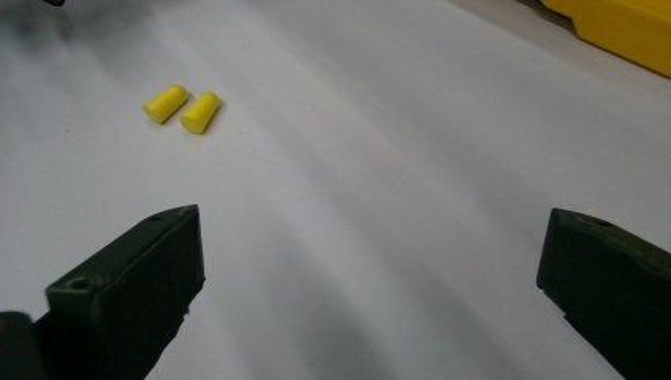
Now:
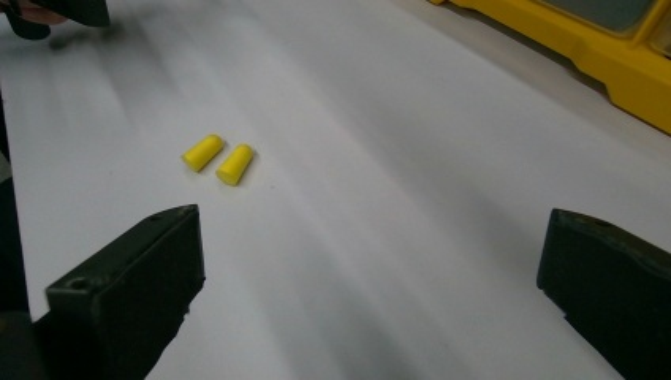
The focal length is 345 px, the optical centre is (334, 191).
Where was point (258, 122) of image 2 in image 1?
[225, 74]
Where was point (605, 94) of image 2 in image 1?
[571, 29]
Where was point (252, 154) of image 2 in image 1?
[218, 102]
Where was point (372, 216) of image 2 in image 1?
[345, 154]
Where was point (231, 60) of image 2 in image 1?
[196, 18]
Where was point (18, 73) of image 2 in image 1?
out of view
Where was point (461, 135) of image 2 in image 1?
[433, 74]
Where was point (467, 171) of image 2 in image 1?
[440, 107]
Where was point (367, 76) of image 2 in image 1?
[337, 26]
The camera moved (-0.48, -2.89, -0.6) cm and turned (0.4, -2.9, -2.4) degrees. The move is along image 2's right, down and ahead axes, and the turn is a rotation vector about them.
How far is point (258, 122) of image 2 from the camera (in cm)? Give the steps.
In image 1: (225, 74)
Lens distortion: small
Corrected for the turn = (225, 74) rotated by (-0.4, 2.9, 2.4) degrees = (249, 74)
Parallax in y = 74 - 122 = -48 px
Pixels from centre = 74 - 191 = -117 px
Depth = (focal length × move down - pixels from centre × move ahead) / parallax = (345 × (-2.89) - (-117) × (-0.6)) / (-48) = (-997.05 - 70.2) / (-48) = -1067.25 / (-48) = 22.2 cm
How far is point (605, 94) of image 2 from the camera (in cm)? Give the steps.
In image 1: (571, 29)
Lens distortion: small
Corrected for the turn = (571, 29) rotated by (-0.4, 2.9, 2.4) degrees = (604, 37)
Parallax in y = 37 - 94 = -57 px
Pixels from centre = 37 - 191 = -154 px
Depth = (focal length × move down - pixels from centre × move ahead) / parallax = (345 × (-2.89) - (-154) × (-0.6)) / (-57) = (-997.05 - 92.4) / (-57) = -1089.45 / (-57) = 19.1 cm
